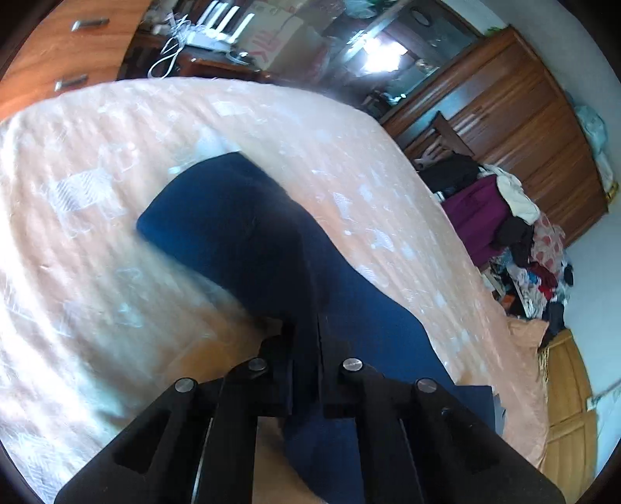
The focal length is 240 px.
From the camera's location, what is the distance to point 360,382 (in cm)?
6.7

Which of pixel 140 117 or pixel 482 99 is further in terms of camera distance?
pixel 482 99

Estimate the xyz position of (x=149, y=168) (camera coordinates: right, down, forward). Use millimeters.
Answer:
(-86, -50, 103)

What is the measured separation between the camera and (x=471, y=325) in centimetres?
45.2

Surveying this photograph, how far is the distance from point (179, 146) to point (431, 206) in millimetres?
845

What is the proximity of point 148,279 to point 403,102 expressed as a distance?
2.20 meters

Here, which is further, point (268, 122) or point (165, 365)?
point (268, 122)

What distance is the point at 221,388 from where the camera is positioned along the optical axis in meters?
0.07

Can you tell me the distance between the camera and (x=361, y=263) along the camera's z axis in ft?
0.72

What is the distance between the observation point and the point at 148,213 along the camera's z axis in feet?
0.30

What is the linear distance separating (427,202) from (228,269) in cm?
78.6

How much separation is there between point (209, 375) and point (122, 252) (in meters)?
0.06

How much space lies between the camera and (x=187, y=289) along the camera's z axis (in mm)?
94

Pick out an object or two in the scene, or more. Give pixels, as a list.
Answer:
- cardboard box (276, 39)
- wooden wardrobe (524, 128)
- navy jacket (217, 233)
- peach bedspread (97, 271)

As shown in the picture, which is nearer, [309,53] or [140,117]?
[140,117]

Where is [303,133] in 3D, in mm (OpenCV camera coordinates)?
(-6, -155, 265)

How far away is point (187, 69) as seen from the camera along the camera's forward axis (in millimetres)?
630

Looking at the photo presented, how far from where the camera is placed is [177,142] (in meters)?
0.12
